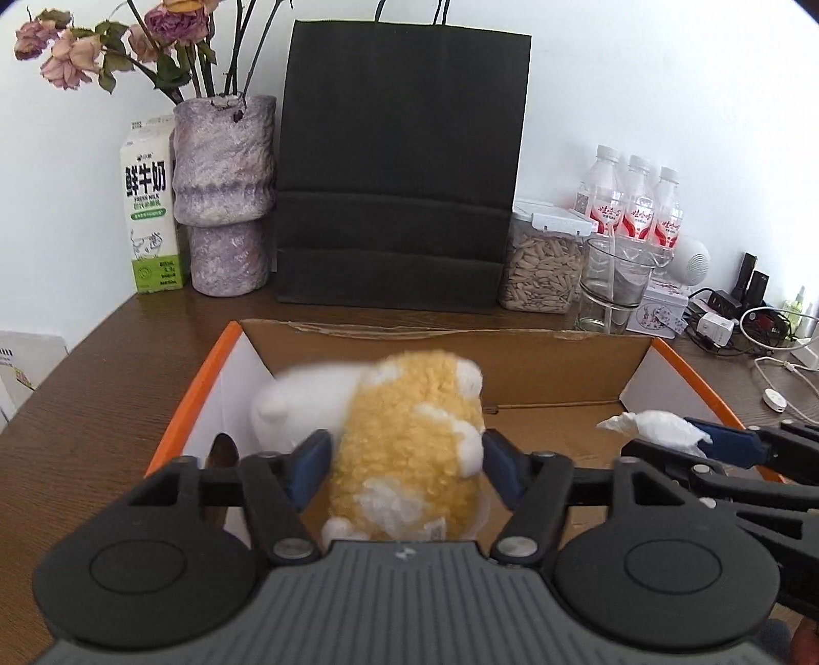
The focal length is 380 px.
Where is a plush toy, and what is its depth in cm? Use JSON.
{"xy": [408, 463], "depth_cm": 11.2}
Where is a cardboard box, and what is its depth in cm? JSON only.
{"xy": [550, 386], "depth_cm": 29.2}
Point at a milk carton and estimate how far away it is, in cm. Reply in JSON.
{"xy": [146, 153], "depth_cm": 34.8}
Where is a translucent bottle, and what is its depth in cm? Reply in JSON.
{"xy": [598, 199], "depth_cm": 44.3}
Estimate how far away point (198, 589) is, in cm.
4.3
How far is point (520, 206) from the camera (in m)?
0.442
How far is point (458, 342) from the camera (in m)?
0.263
